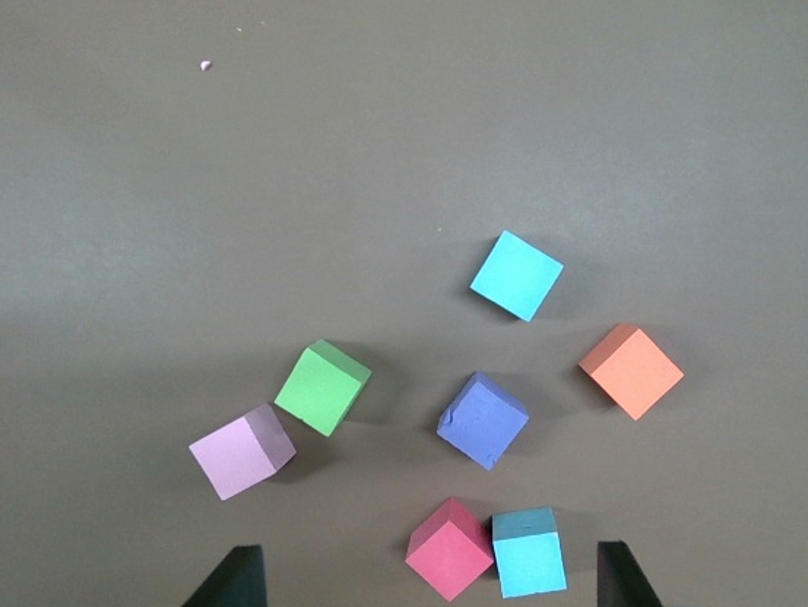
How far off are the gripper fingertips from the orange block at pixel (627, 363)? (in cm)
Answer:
36.8
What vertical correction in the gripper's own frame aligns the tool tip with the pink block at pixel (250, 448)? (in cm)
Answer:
down by 7.4
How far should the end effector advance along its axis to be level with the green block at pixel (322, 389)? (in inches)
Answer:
13.5
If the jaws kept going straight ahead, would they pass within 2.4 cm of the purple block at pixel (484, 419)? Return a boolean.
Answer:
False
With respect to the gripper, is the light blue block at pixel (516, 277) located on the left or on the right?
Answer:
right
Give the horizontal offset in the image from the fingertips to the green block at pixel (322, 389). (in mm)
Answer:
left by 117
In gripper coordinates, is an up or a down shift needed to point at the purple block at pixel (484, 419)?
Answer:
down
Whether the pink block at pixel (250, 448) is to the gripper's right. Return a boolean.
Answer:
False
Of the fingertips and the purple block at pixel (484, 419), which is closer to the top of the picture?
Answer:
The purple block at pixel (484, 419)
